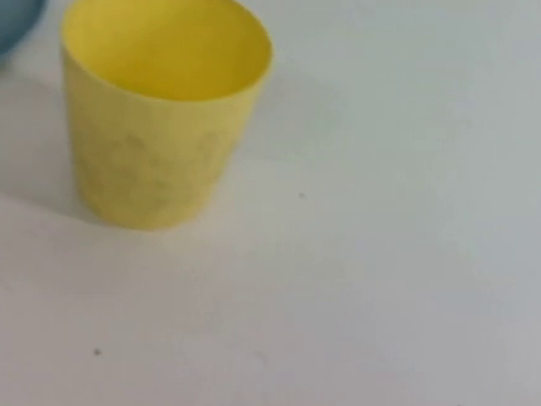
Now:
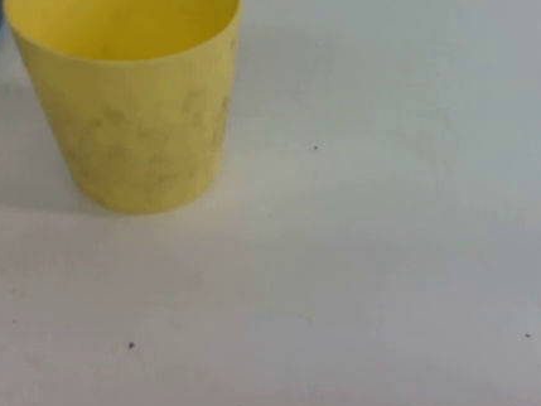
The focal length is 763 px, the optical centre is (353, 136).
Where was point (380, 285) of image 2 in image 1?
[335, 343]
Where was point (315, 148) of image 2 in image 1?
[302, 200]
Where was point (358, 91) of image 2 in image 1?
[352, 154]
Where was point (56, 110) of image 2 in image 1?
[81, 124]
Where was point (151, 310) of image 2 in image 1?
[123, 323]
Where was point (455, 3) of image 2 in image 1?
[457, 88]
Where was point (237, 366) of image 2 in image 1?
[191, 392]
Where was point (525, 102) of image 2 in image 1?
[501, 197]
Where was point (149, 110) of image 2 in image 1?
[166, 143]
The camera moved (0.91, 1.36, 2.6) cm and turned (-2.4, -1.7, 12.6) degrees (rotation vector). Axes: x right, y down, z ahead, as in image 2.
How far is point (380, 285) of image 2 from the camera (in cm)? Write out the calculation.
Match in image 1: (335, 343)
Lens distortion: small
Corrected for the turn = (335, 343) rotated by (2.4, 1.7, -12.6) degrees = (399, 306)
Parallax in y = 306 - 285 = 21 px
Pixels from centre = 306 - 136 = 170 px
Depth = (focal length * move down - pixels from centre * move ahead) / parallax = (763 * 1.36 - 170 * 2.6) / 21 = (1037.68 - 442) / 21 = 595.68 / 21 = 28.4 cm
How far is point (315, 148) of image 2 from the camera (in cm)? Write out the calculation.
Match in image 1: (302, 200)
Lens distortion: small
Corrected for the turn = (302, 200) rotated by (2.4, 1.7, -12.6) degrees = (336, 175)
Parallax in y = 175 - 148 = 27 px
Pixels from centre = 175 - 136 = 39 px
Depth = (focal length * move down - pixels from centre * move ahead) / parallax = (763 * 1.36 - 39 * 2.6) / 27 = (1037.68 - 101.4) / 27 = 936.28 / 27 = 34.7 cm
